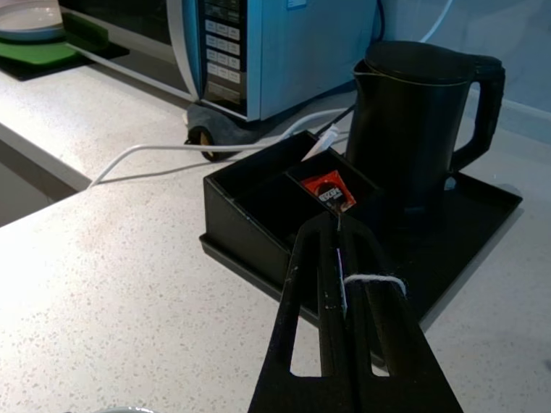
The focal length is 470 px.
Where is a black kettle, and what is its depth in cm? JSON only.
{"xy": [413, 76], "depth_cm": 46.3}
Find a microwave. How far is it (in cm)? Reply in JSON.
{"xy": [243, 48], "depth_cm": 63.3}
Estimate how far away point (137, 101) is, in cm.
80.1
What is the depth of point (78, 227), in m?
0.538
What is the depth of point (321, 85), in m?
0.796
